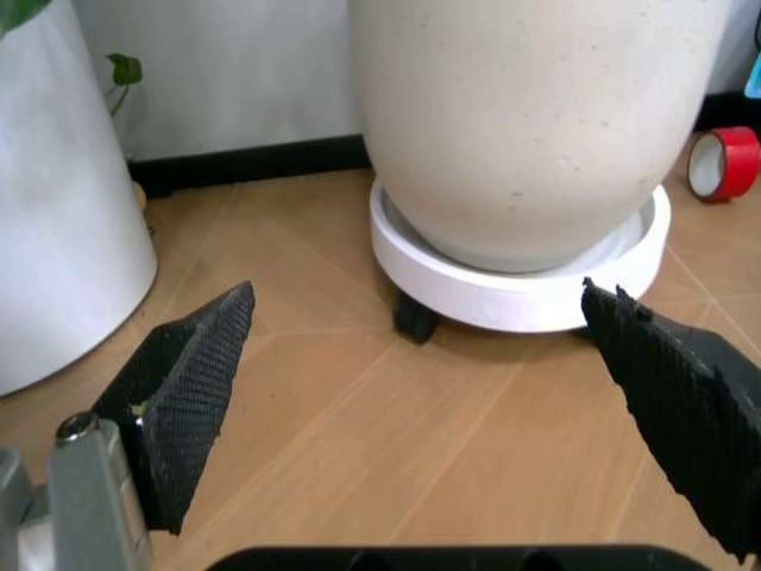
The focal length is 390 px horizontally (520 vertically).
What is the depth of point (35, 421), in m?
0.500
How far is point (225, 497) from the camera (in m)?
0.400
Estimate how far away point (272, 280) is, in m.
0.651
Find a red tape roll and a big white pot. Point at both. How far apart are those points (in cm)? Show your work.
Red tape roll: pixel (719, 161), depth ≈ 62.9 cm
Big white pot: pixel (522, 119), depth ≈ 32.7 cm
Gap across the image ≈ 44.3 cm
Depth gap = 62.9 - 32.7 = 30.2 cm
Distance = √(gap across the image² + depth gap²) = √(44.3² + 30.2²) = 53.6 cm
